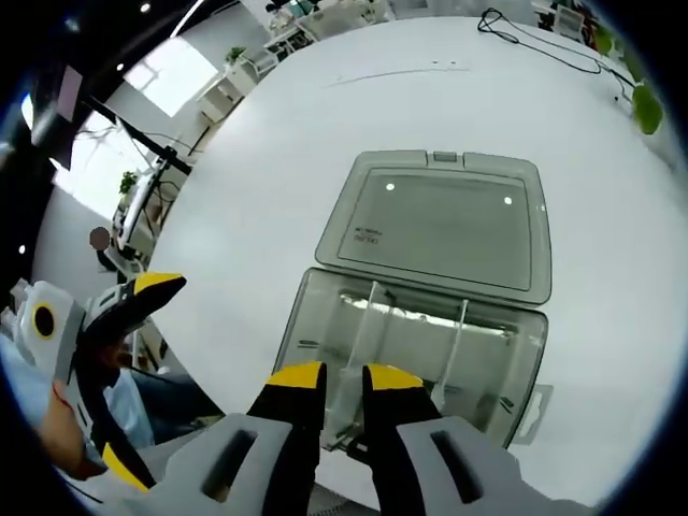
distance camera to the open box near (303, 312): 15.7 cm.
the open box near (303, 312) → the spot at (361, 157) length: 14.5 cm.
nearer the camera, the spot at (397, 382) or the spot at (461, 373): The spot at (397, 382).
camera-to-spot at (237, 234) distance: 29.3 cm.
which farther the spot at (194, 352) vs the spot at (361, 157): The spot at (194, 352).
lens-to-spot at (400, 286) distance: 13.4 cm.
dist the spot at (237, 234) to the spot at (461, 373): 30.8 cm.
